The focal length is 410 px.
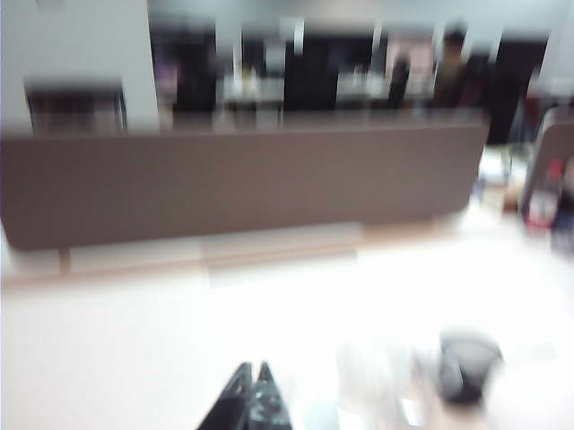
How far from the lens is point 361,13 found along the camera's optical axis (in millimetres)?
4477

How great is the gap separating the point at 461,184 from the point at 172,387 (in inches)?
37.10

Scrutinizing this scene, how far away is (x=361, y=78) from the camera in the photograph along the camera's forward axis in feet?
15.292

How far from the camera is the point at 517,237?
48.23 inches

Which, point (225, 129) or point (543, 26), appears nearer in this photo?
point (225, 129)

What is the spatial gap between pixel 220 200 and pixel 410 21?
4.367 meters

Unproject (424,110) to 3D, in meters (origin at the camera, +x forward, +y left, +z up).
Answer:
(4.234, -1.348, 1.094)

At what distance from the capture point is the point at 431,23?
14.906ft

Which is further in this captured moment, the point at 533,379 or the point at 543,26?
the point at 543,26

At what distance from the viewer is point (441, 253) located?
111.4 cm

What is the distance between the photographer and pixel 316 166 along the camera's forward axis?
1027 mm

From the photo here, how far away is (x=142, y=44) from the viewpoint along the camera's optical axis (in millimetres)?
2342

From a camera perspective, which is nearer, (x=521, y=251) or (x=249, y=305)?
(x=249, y=305)

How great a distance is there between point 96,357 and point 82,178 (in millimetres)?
382

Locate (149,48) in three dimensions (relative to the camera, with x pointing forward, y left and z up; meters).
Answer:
(2.383, 0.846, 0.975)

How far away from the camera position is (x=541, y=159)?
1.221 meters

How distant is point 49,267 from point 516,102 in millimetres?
3197
